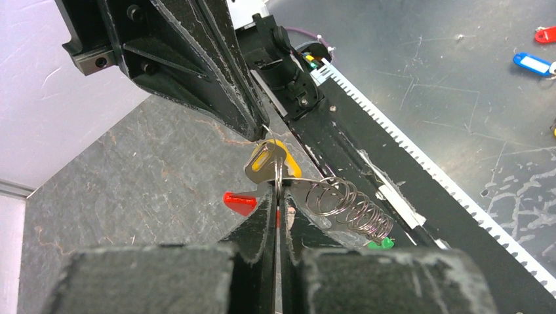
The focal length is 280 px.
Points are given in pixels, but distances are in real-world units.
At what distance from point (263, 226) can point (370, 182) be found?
0.342 m

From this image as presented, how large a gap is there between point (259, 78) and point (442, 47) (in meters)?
0.320

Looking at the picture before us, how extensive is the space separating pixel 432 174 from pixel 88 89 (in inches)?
30.21

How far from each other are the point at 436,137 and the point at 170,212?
1.551 ft

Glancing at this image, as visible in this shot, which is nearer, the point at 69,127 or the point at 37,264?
the point at 37,264

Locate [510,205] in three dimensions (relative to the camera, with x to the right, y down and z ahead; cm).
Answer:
(26.6, 5.5, 32.7)

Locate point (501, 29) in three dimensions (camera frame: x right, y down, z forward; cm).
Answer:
(32.5, -19.1, 41.7)

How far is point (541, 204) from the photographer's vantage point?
31.6cm

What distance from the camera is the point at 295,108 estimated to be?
50.7cm

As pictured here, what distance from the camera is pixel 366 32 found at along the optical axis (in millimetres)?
520

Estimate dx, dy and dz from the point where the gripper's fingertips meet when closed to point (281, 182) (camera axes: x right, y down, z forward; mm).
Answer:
(1, -6, 3)

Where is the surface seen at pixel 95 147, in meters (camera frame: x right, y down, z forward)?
(-0.492, -0.027, 0.739)

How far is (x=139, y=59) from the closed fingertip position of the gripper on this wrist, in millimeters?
104

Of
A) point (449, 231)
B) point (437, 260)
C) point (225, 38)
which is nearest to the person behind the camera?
point (437, 260)

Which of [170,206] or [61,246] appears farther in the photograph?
[61,246]

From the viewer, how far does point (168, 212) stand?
541 millimetres

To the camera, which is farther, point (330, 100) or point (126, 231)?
point (126, 231)

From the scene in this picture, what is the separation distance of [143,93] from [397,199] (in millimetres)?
688

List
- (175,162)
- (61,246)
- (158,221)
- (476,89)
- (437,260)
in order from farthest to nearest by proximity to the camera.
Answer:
(61,246)
(175,162)
(158,221)
(476,89)
(437,260)

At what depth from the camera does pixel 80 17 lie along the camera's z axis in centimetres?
13.7

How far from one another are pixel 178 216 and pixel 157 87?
1.379 feet

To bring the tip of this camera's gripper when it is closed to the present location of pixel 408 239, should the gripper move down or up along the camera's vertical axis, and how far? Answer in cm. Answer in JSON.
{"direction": "down", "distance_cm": 8.5}

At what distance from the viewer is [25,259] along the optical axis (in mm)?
668

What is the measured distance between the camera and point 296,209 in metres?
0.111

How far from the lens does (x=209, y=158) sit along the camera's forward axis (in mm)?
555

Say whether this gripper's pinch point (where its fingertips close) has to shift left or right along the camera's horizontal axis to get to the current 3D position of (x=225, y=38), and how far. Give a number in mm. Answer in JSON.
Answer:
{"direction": "left", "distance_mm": 24}

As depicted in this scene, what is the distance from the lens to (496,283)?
0.996 ft
